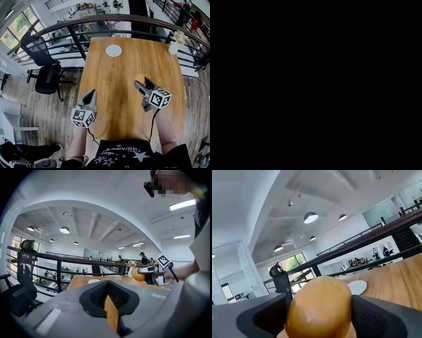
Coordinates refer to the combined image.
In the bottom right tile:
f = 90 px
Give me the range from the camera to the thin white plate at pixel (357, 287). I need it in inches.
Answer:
Depth: 20.3 in.
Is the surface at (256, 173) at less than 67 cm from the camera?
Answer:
No
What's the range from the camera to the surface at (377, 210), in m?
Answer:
Close to 5.505 m.
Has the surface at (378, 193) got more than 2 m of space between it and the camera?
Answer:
Yes
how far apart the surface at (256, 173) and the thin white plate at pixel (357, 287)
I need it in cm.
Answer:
Around 241.1 cm, point to point.
